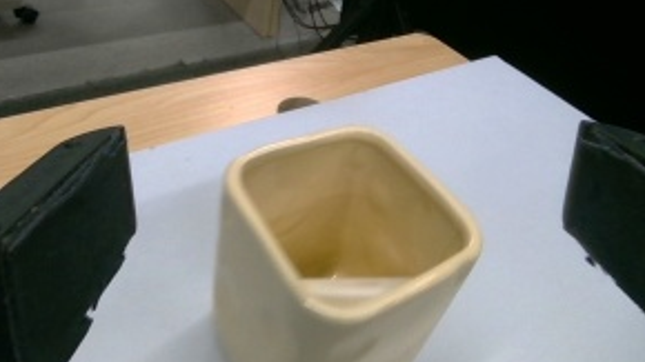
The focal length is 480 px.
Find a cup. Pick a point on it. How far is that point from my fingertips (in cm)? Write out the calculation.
Where the fingertips would meet: pixel (339, 147), depth ≈ 11.4 cm
Cup: pixel (348, 252), depth ≈ 26.7 cm
Ahead = object depth - fingertip depth = 26.7 - 11.4 = 15.3 cm
Right of the fingertips ≈ 1.8 cm
Down from the fingertips ≈ 6.8 cm
Total distance = √(ahead² + right² + down²) = √(15.3² + 1.8² + 6.8²) = 16.8 cm
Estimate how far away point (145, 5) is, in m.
1.814
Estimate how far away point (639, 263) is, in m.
0.076
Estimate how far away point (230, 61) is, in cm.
160.4
